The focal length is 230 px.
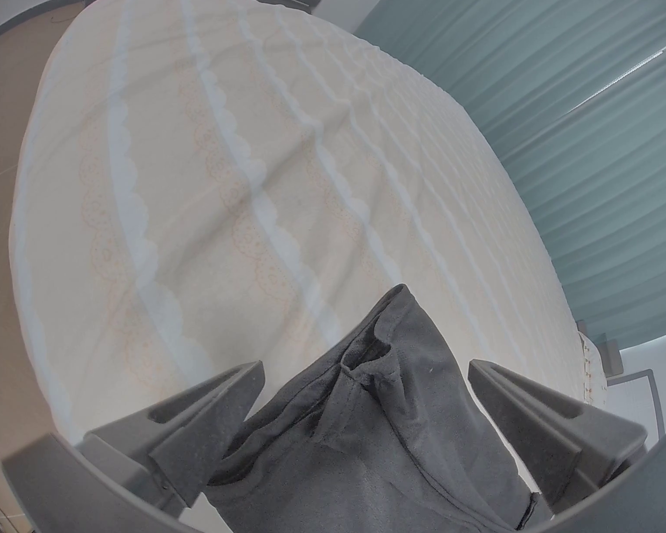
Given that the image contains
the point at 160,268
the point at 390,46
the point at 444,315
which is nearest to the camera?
the point at 160,268

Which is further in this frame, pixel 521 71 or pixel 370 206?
pixel 521 71

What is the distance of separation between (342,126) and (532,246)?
78.7cm

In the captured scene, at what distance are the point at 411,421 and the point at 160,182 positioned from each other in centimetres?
19.5

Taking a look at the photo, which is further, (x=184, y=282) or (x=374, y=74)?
(x=374, y=74)

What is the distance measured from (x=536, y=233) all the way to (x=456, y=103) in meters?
0.765

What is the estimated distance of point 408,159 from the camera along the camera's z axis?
0.268m

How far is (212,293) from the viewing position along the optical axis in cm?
10.6

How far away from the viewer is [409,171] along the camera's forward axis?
256mm

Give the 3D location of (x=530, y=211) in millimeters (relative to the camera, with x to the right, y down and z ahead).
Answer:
(1254, -346, 1093)

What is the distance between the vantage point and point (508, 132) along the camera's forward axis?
1.011 meters

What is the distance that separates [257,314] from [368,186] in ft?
0.484

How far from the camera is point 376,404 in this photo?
0.112m

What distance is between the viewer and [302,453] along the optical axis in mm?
88

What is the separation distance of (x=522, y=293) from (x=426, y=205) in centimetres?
31.5

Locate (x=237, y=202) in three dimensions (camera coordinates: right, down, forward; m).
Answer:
(-0.057, -0.037, 0.127)

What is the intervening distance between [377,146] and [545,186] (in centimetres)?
148.1

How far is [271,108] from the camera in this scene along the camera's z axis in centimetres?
16.7

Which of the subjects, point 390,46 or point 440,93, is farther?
point 390,46

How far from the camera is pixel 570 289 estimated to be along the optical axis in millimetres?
1024

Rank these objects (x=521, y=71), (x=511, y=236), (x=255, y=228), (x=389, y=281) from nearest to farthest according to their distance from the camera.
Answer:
(x=255, y=228) < (x=389, y=281) < (x=511, y=236) < (x=521, y=71)

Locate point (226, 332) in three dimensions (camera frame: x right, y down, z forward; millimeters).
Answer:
(-52, 32, 104)

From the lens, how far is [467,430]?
0.448ft
